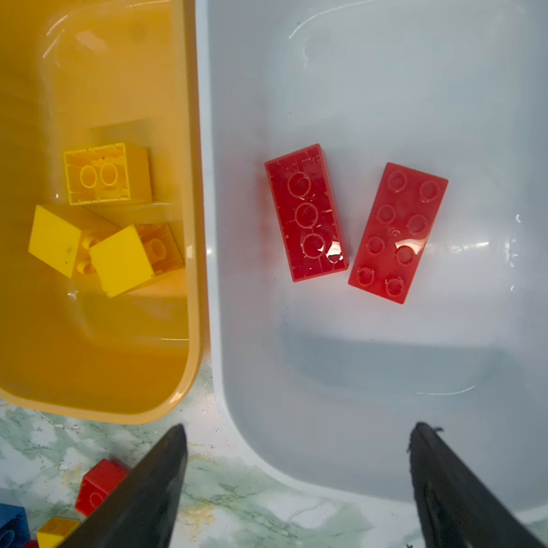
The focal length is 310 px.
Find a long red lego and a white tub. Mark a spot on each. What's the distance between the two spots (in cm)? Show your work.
Long red lego: at (411, 191), depth ≈ 15.4 cm
White tub: at (520, 97), depth ≈ 15.4 cm
Gap in the image plane ≈ 7.0 cm
Depth gap = 15.4 - 15.4 = 0.0 cm
Distance = √(gap in the image plane² + depth gap²) = √(7.0² + 0.0²) = 7.0 cm
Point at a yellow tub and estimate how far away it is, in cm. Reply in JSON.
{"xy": [39, 78], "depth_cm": 21.3}
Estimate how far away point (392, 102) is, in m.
0.169
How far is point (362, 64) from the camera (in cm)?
16.9
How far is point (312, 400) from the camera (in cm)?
19.6
